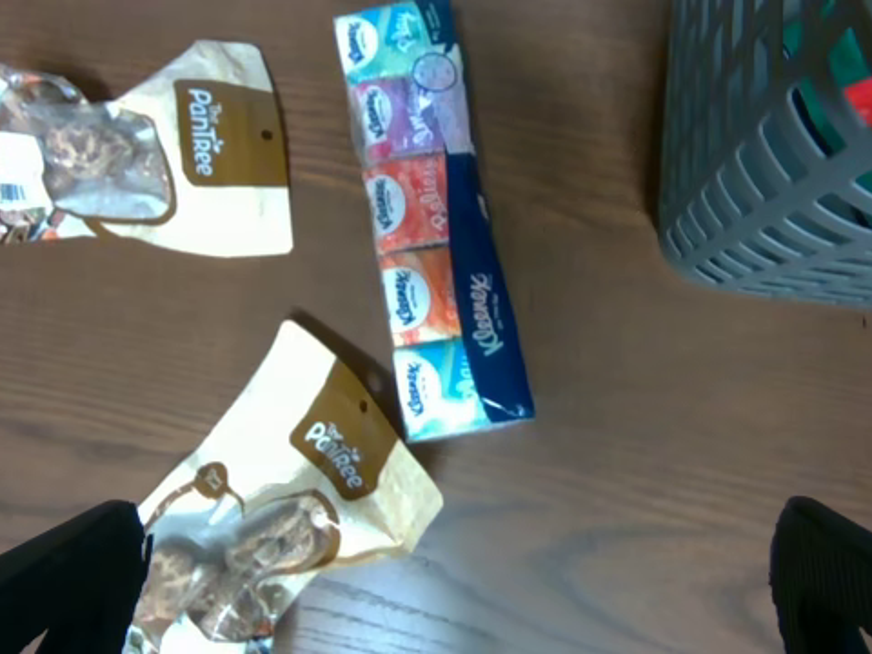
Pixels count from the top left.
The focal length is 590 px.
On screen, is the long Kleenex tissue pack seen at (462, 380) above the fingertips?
Yes.
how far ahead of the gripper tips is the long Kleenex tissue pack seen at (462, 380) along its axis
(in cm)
I'd say 20.7 cm.
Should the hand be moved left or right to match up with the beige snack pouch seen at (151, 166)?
I'd say left.
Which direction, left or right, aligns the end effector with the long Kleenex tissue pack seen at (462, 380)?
Right.
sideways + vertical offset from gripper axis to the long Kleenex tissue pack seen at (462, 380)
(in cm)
You'd move 2.1 cm to the right and 9.6 cm down.
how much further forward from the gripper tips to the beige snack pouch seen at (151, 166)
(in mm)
It's 316 mm.
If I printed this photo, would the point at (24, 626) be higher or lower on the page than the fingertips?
The point at (24, 626) is lower in the photo.
